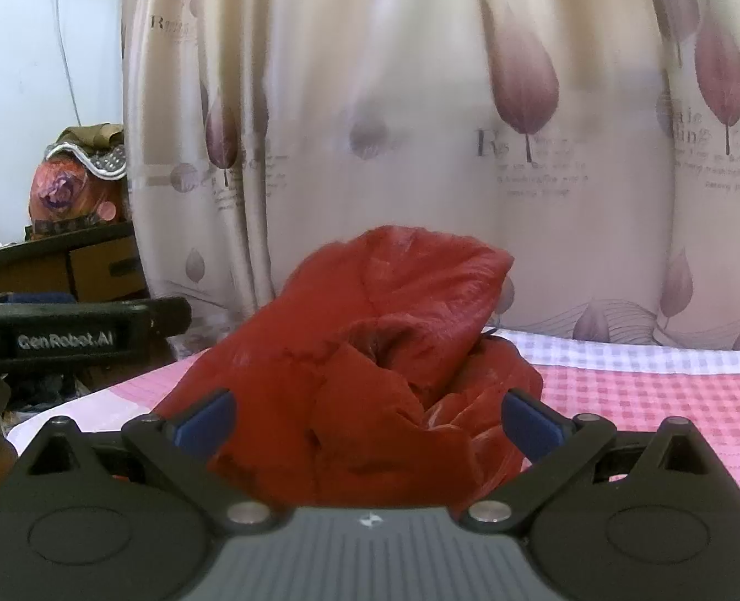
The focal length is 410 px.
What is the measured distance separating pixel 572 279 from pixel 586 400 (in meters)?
0.19

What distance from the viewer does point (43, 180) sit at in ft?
2.43

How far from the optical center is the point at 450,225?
575mm

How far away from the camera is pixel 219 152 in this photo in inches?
27.45

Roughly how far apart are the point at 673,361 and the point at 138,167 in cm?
111.0

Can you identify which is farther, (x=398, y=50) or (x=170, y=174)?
(x=170, y=174)

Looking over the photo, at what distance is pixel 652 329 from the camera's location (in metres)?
0.45

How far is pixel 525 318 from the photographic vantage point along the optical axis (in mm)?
548

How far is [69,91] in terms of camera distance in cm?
98.3

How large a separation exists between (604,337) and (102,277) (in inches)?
40.55

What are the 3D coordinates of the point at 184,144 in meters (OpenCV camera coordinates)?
(-0.410, -0.342, 0.783)

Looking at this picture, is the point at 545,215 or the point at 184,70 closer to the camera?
the point at 545,215

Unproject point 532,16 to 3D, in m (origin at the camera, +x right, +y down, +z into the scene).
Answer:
(0.208, -0.356, 0.390)

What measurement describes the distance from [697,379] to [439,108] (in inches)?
19.86

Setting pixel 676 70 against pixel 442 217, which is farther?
pixel 442 217

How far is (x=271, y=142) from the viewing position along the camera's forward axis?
2.166ft

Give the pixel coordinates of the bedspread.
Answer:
(651,422)

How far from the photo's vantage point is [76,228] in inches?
31.80
